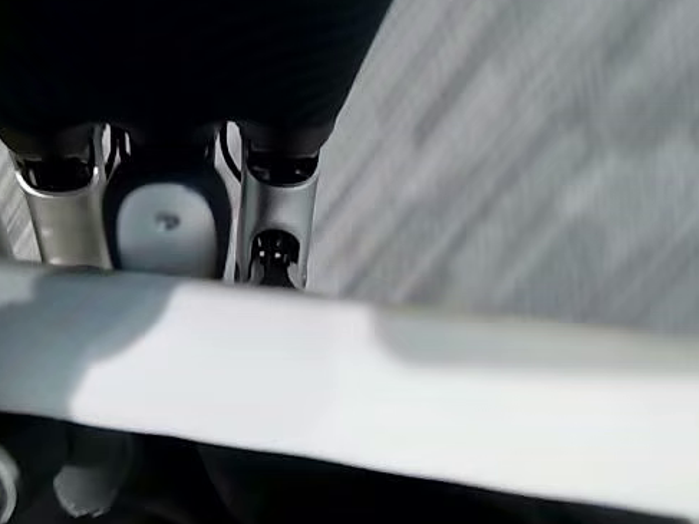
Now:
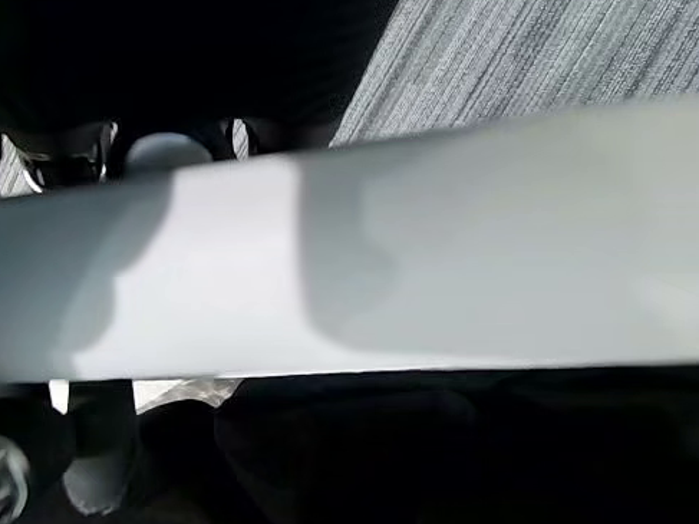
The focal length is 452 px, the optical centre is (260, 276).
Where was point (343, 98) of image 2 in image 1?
on the gripper
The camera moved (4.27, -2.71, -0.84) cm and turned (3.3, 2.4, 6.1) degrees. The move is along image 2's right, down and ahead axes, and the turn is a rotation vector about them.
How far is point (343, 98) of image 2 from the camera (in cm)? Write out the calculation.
Match in image 1: it moves with the camera, so can't triangulate
Depth: about 7.1 cm
